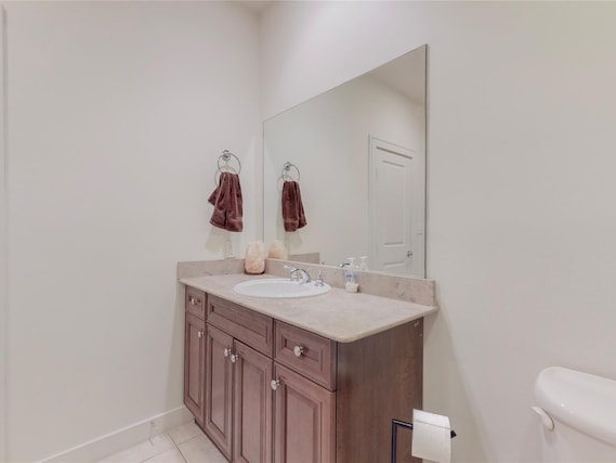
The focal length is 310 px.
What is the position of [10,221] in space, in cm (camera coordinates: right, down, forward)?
(-137, -4, 139)

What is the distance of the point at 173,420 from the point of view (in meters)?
1.87

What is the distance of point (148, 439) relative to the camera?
177 cm

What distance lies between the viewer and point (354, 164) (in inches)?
67.1

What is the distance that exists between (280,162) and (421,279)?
4.13 feet

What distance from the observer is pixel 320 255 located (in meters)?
1.86

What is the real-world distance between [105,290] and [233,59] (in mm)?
1709

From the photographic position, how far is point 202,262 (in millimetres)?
1997

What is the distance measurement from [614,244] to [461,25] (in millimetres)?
944

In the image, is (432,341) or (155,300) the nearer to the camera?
(432,341)

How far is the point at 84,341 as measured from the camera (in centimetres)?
159

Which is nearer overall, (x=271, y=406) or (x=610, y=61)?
(x=610, y=61)

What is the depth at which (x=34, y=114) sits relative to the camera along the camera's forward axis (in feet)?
4.75

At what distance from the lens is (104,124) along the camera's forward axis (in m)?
1.64

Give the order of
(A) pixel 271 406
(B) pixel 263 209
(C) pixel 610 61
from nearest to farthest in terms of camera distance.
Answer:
(C) pixel 610 61, (A) pixel 271 406, (B) pixel 263 209

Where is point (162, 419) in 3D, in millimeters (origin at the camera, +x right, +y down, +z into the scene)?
(-873, 1124, 1833)

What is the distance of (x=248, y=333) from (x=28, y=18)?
5.88ft

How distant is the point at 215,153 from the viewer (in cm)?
207

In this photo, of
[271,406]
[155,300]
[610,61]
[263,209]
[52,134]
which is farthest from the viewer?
[263,209]

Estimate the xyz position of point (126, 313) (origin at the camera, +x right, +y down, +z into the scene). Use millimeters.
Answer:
(-1029, 464, 1719)

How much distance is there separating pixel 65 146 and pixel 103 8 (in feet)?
2.59

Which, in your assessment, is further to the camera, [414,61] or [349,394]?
[414,61]

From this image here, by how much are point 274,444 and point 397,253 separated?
3.11 feet
